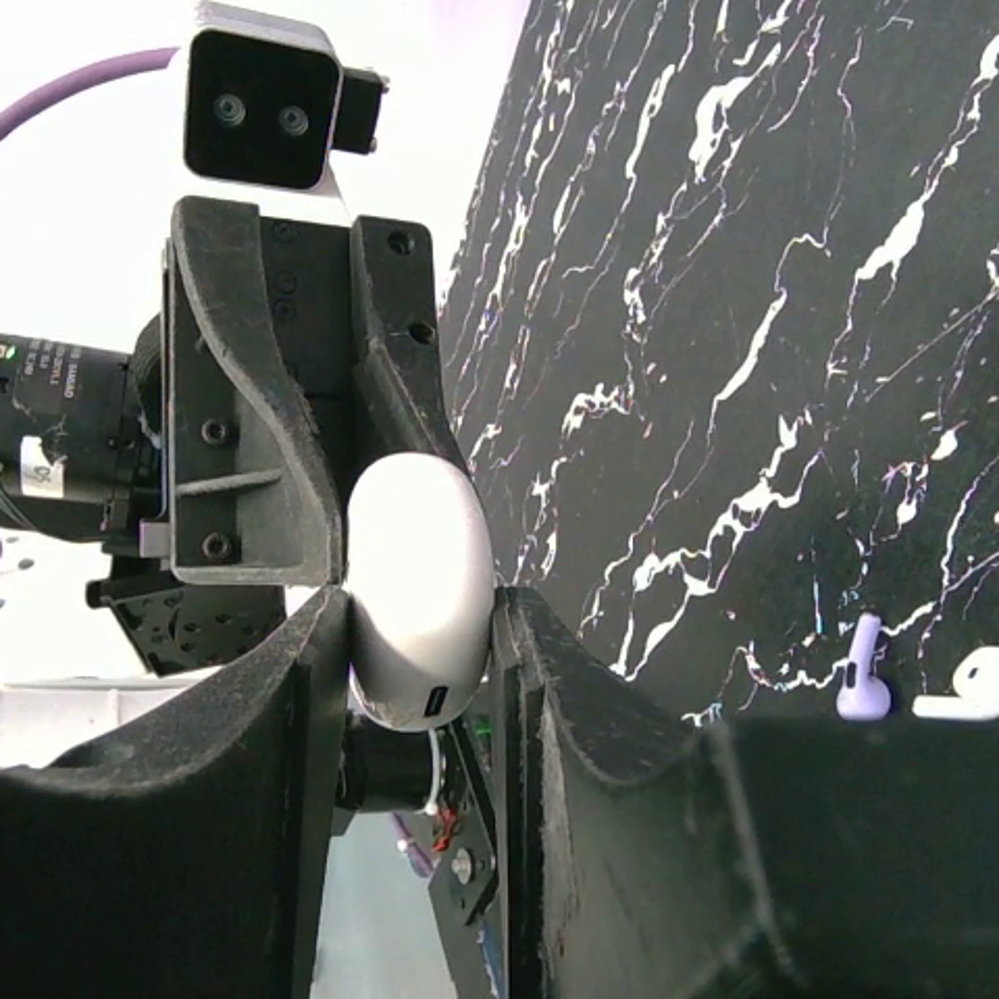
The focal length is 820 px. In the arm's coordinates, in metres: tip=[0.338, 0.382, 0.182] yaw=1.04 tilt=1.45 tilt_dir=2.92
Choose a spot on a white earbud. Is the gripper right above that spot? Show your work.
White earbud: at (987, 681)
Where the gripper would land: (997, 654)
Offset right in the picture ≈ -0.002 m
Offset up in the picture ≈ -0.006 m
Picture right, in the arm's axes = (cos(yaw), sin(yaw)) = (cos(1.04), sin(1.04)) = (0.506, 0.862)
Picture up, in the arm's axes = (-sin(yaw), cos(yaw)) = (-0.862, 0.506)
Move = offset right × picture right + offset up × picture up = -0.002 × (0.506, 0.862) + (-0.006) × (-0.862, 0.506) = (0.004, -0.005) m
Goal = tip + move = (0.338, 0.382) + (0.004, -0.005) = (0.342, 0.377) m
Length of the move = √(0.004² + (-0.005)²) = 0.006 m
Lined up (within 0.02 m)? 0.006 < 0.02, so yes
